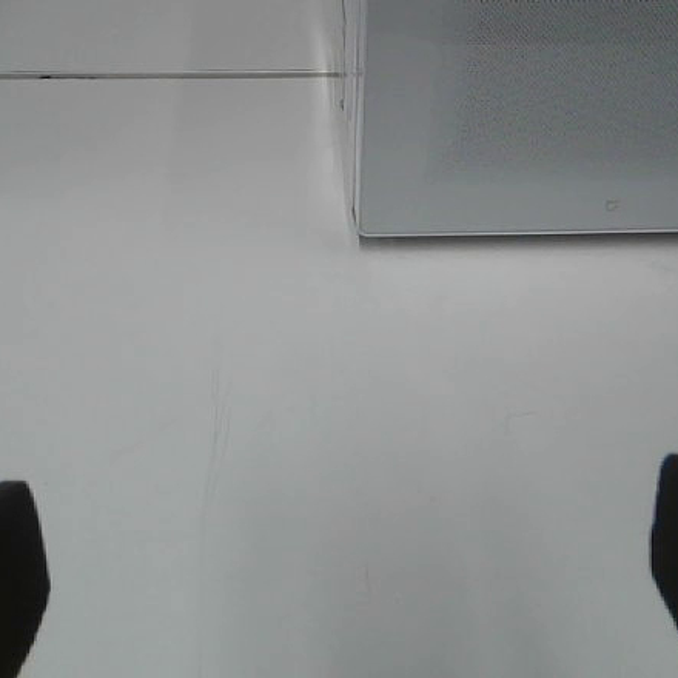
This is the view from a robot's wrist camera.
From the wrist cam's viewpoint, getting the tool on the microwave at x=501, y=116 means going up.
The distance from the camera to the microwave is 0.469 meters.
With the gripper as reference, the microwave sits to the right.
